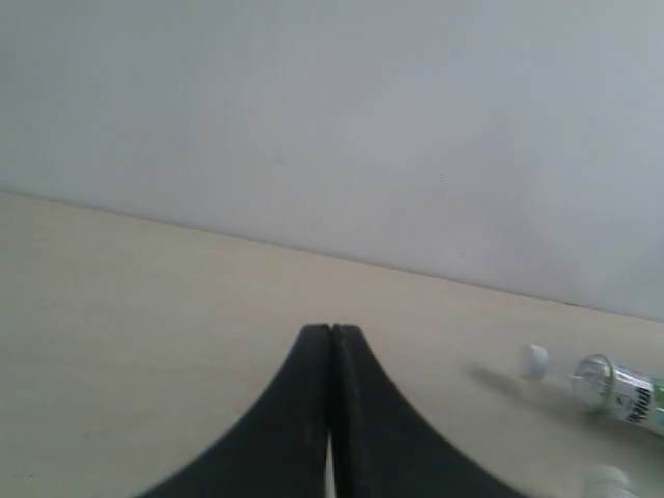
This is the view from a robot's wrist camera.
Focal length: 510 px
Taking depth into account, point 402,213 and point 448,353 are 0.221 m apart.
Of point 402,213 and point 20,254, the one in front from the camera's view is point 20,254.
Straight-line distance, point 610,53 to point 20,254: 0.761 m.
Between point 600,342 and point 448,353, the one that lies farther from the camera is point 600,342.
